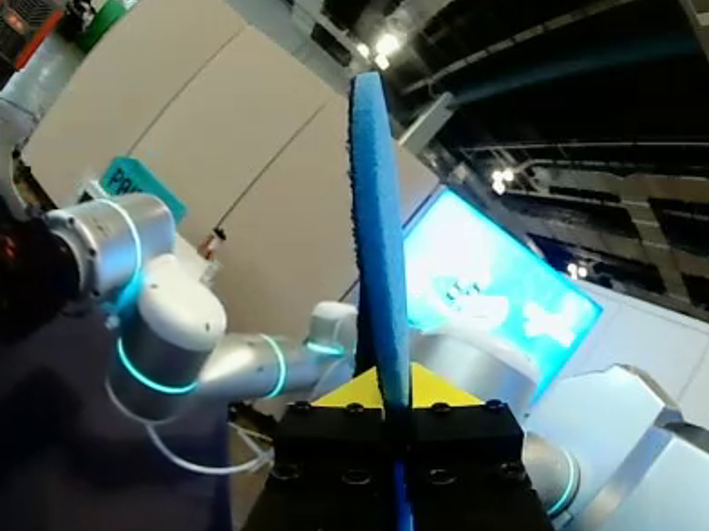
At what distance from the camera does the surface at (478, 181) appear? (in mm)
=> 8532
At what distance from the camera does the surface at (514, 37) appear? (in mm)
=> 4950
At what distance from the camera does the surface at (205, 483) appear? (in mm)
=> 609
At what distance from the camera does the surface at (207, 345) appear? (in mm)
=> 343
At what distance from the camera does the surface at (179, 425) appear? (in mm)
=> 706
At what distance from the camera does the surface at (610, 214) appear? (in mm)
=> 6310
